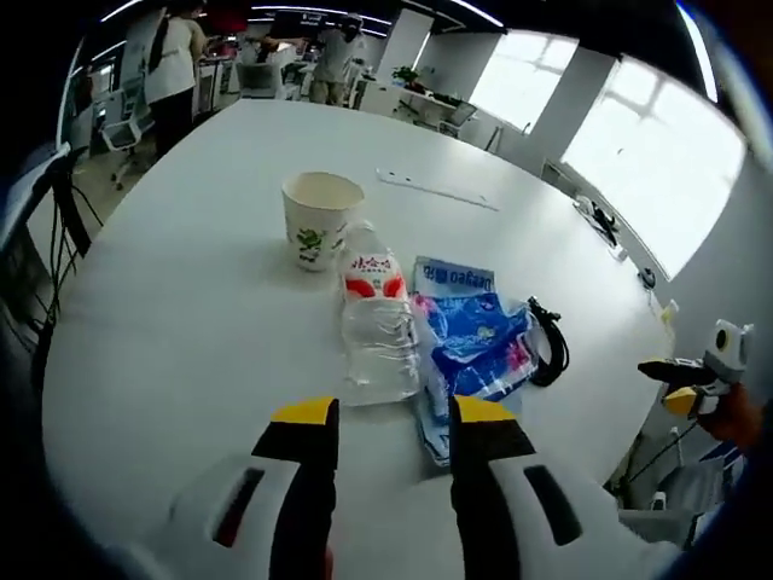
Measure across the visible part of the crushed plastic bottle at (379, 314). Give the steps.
True span ~ 5.3 cm
Edge pixels: (342, 314), (412, 314)
Span in pixels = 412 - 342 = 70 px
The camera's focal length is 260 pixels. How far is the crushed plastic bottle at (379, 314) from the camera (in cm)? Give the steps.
Distance = focal length * true span / span in pixels = 260 * 5.3 / 70 = 19.7 cm
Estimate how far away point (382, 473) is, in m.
0.150
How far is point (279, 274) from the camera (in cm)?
23.1
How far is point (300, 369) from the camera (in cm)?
18.3
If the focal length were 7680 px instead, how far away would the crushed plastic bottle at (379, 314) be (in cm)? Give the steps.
Distance = focal length * true span / span in pixels = 7680 * 5.3 / 70 = 581.5 cm
